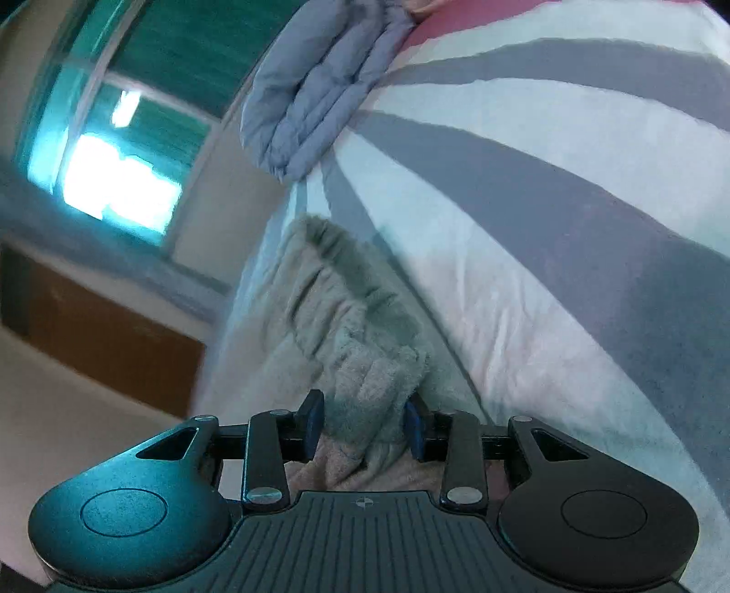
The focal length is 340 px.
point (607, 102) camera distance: 111 mm.
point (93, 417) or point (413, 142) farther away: Point (93, 417).
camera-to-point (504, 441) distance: 84 mm.
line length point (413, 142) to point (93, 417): 2489 mm.
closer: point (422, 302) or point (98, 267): Point (422, 302).
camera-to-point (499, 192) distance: 163 mm.
